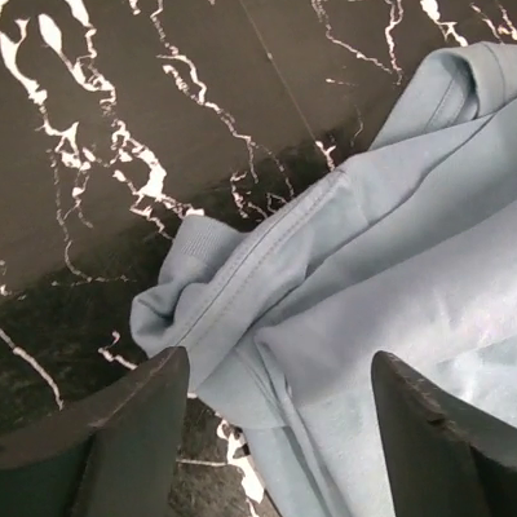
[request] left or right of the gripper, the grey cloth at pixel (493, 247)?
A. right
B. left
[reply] A. right
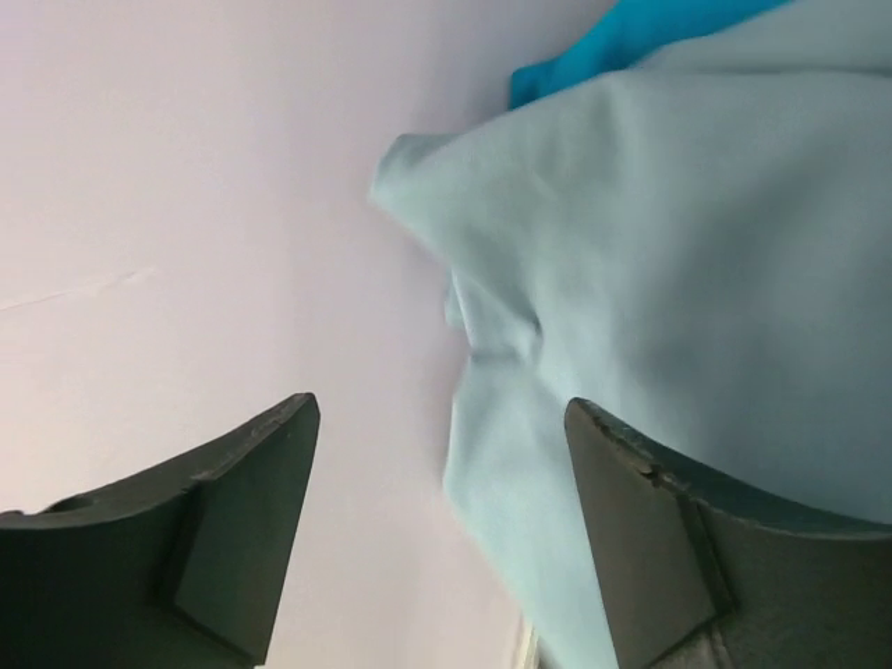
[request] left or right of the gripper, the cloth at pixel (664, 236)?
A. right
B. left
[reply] A. right
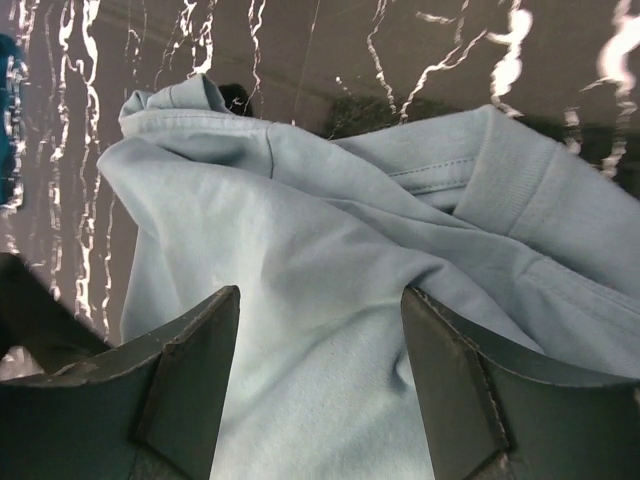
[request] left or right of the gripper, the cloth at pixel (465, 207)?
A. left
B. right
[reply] B. right
